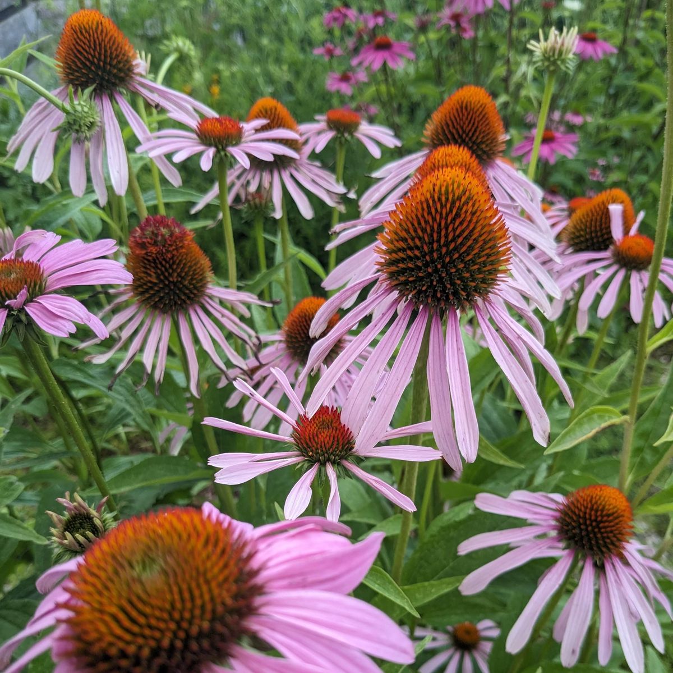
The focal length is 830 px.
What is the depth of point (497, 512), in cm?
31.4
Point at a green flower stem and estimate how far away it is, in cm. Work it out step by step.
Location: (417, 438)
Opposite edges: (397, 582), (427, 321)
Apparent size = sqrt((427 - 397)^2 + (582 - 321)^2) = 263 px
True size ≈ 8.8 cm
Depth = focal length * true size / apparent size = 830 * 8.8 / 263 = 27.8 cm
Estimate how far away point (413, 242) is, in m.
0.27
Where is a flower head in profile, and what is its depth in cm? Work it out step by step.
Location: (437, 290)
Opposite edges: (421, 180), (459, 468)
Apparent size = sqrt((459 - 421)^2 + (468 - 180)^2) = 290 px
True size ≈ 9.5 cm
Depth = focal length * true size / apparent size = 830 * 9.5 / 290 = 27.2 cm
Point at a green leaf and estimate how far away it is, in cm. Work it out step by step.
Location: (585, 427)
Opposite edges: (544, 451), (616, 410)
Apparent size = sqrt((616 - 544)^2 + (451 - 410)^2) = 83 px
True size ≈ 3.1 cm
Depth = focal length * true size / apparent size = 830 * 3.1 / 83 = 31.0 cm
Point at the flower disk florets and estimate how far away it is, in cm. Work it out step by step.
Location: (444, 242)
Opposite edges: (428, 306), (464, 170)
Apparent size = sqrt((464 - 428)^2 + (306 - 170)^2) = 141 px
True size ≈ 4.6 cm
Depth = focal length * true size / apparent size = 830 * 4.6 / 141 = 27.1 cm
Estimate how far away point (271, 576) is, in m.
0.20
